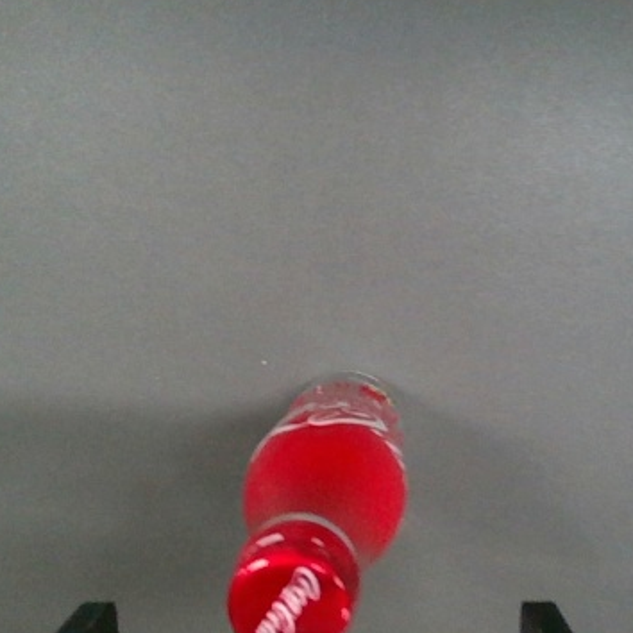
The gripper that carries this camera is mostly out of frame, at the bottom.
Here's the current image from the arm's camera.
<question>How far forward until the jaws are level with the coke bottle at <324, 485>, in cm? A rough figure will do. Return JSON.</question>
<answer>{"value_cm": 3}</answer>
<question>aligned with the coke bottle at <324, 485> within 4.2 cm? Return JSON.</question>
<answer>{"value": true}</answer>
